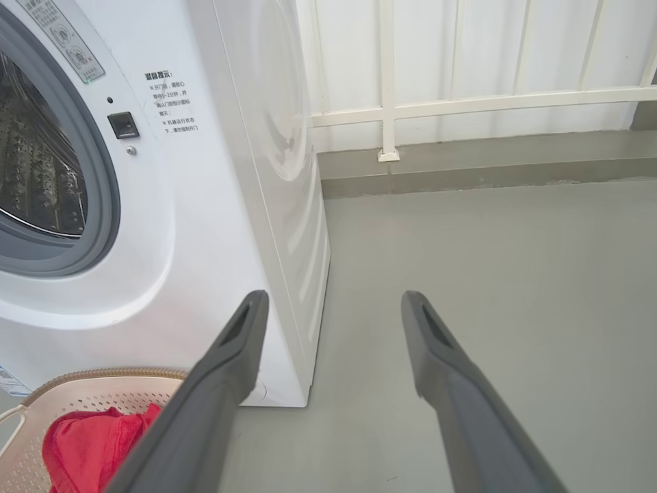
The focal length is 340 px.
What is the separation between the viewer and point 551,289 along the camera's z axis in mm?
687

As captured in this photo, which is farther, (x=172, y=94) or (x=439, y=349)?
(x=172, y=94)

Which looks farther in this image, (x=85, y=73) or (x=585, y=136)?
(x=585, y=136)

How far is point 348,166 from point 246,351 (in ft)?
3.597

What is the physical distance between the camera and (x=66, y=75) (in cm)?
27.7

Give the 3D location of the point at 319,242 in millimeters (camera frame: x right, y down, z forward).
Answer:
(-20, -8, 710)

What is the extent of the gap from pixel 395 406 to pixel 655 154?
1109 millimetres

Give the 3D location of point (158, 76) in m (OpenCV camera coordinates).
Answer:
(-0.132, -0.132, 0.254)

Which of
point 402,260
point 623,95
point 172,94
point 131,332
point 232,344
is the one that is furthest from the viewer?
point 623,95

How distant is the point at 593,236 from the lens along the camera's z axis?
0.811 meters

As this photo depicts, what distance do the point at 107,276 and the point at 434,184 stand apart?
95.0 centimetres

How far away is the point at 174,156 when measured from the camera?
290 mm

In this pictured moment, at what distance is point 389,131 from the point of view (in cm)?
109.1

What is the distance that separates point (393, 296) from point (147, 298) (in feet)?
1.600

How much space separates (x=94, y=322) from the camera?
44.4 centimetres

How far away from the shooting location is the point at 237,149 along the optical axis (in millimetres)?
305

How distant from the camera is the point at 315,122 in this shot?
3.584 feet

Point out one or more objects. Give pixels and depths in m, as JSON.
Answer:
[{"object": "white railing", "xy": [501, 99], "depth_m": 1.042}, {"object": "clothes", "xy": [87, 445], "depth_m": 0.400}]
